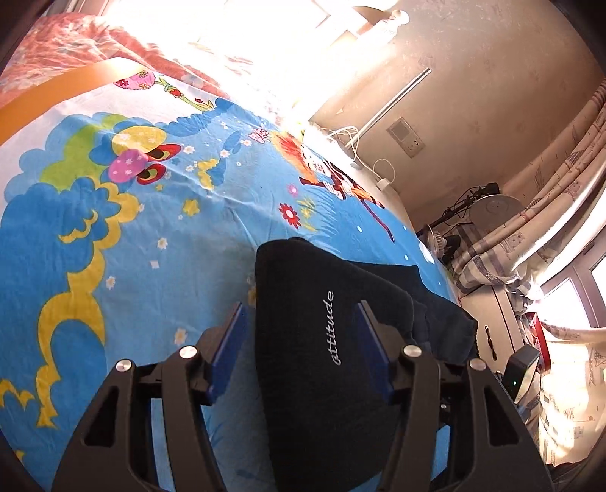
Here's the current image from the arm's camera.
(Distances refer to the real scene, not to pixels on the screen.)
distance pixel <419, 142> to pixel <360, 127> - 10.8 in
estimated depth of pixel <250, 402> - 5.6 in
lens-to-pixel <360, 127> distance - 30.4 in
pixel <387, 274> distance from lens - 12.8 in
pixel <386, 135> camera depth - 31.8 in
